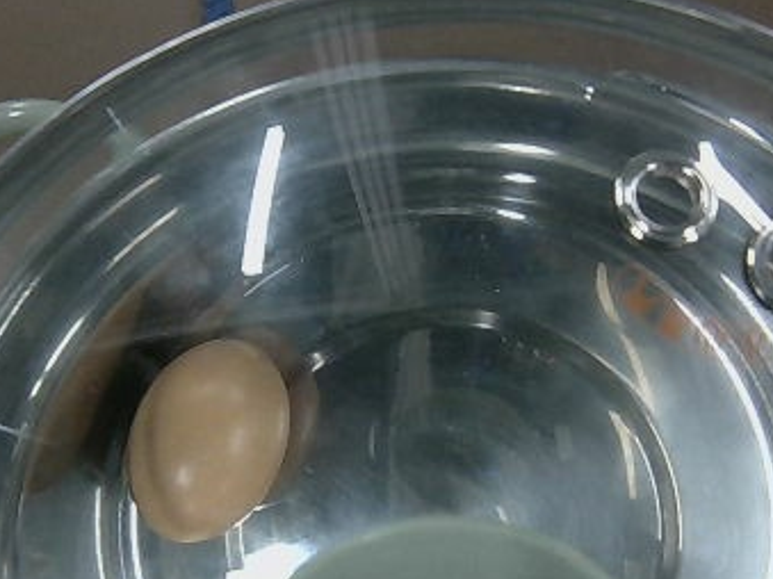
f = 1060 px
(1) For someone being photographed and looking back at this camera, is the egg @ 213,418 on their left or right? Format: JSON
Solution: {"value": "right"}
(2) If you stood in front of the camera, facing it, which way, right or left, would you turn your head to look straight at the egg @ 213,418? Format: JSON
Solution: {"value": "right"}
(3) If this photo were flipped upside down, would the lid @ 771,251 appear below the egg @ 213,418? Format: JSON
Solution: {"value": "yes"}
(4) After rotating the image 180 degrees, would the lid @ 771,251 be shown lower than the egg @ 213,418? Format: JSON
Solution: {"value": "yes"}
